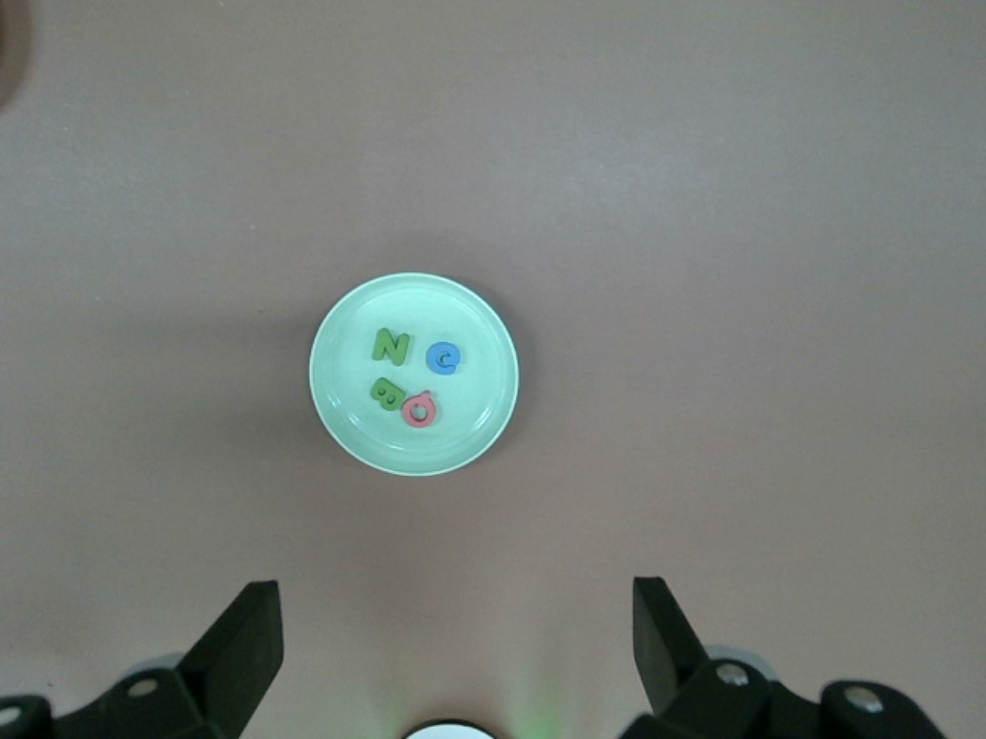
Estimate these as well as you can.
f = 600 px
If the hand keeps moving straight where it points, how far until the fingertips are level with the mint green plate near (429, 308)? Round it. Answer: About 42 cm, forward only.
Does the ray from the fingers go within 3.6 cm of the mint green plate? Answer: No
